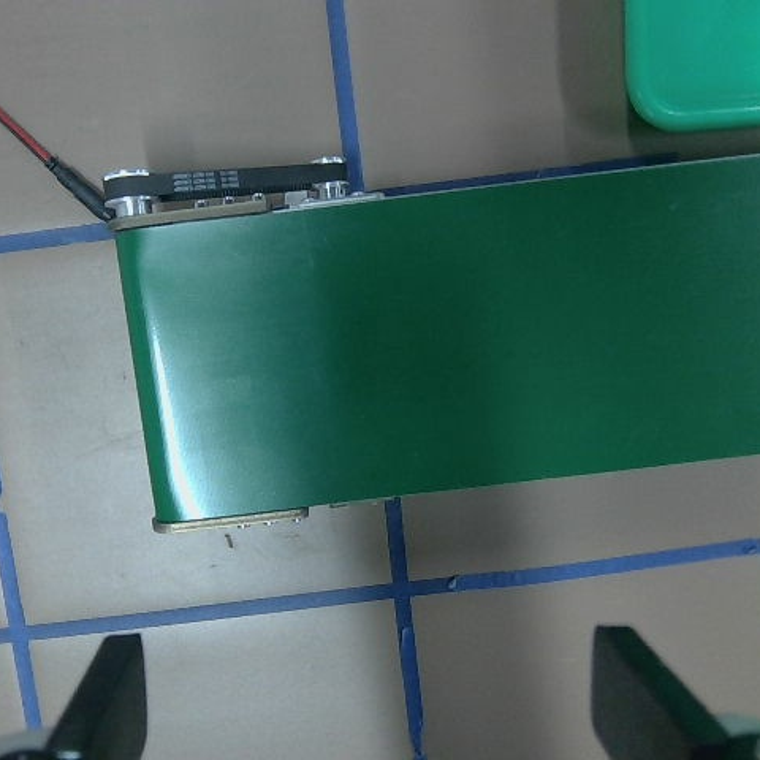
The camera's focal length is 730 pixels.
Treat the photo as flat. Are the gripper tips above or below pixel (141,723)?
above
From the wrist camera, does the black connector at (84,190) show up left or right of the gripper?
left
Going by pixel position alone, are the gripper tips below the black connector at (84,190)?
yes
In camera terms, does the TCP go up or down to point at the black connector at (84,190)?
up
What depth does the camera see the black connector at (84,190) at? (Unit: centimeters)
42.1 cm
